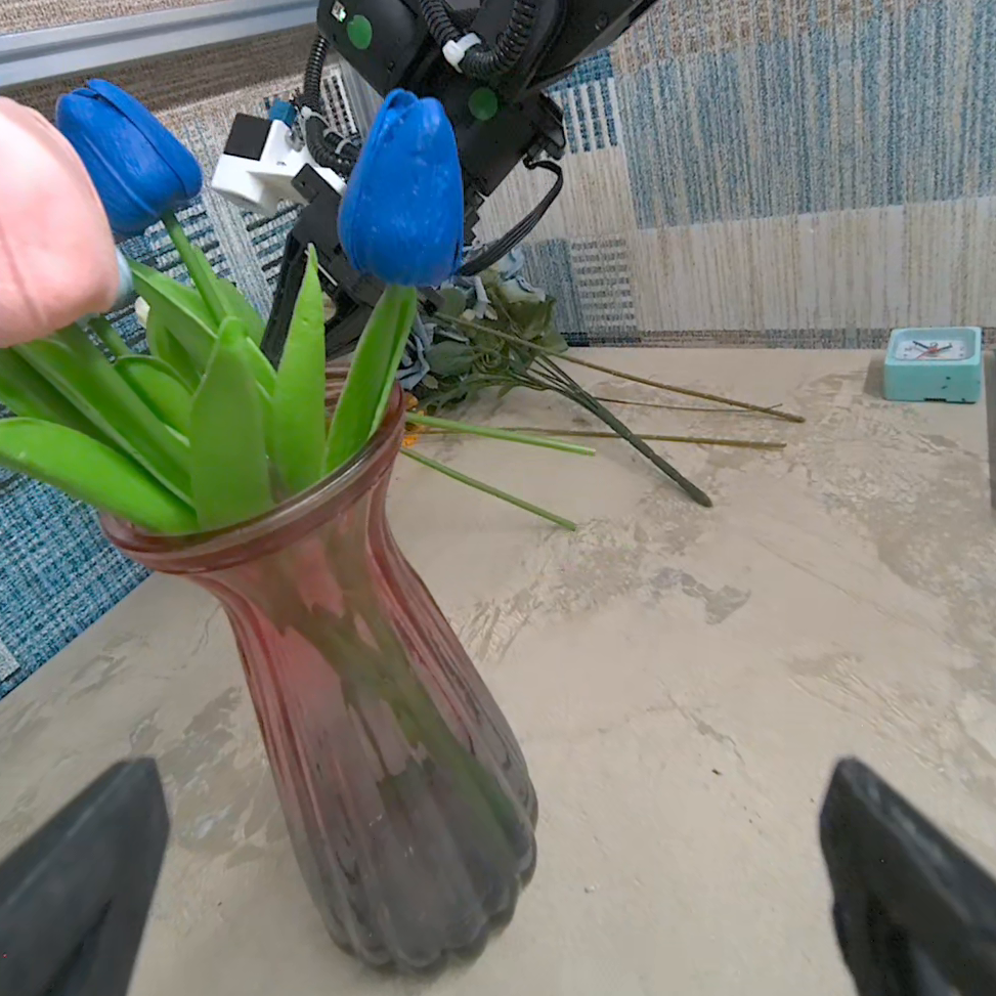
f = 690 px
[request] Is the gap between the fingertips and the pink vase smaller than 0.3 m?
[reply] yes
